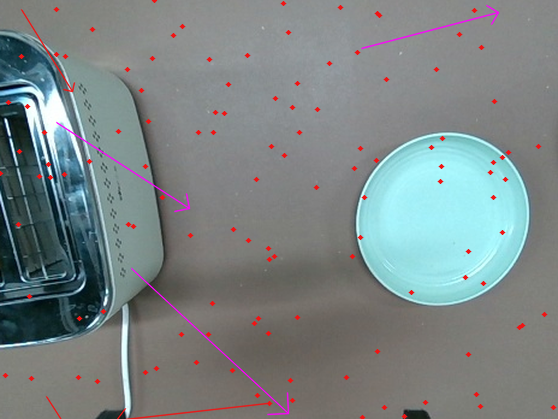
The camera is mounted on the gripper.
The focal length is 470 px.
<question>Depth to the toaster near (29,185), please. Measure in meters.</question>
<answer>About 0.411 m.</answer>
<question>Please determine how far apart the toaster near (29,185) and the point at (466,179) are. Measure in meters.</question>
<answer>About 0.451 m.</answer>
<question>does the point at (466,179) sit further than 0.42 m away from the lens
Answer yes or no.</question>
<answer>Yes.</answer>
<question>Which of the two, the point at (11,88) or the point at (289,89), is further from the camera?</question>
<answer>The point at (289,89).</answer>
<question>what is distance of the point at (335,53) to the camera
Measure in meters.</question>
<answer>About 0.531 m.</answer>
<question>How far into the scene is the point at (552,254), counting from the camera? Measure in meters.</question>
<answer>About 0.548 m.</answer>
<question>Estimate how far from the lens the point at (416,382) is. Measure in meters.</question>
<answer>About 0.571 m.</answer>
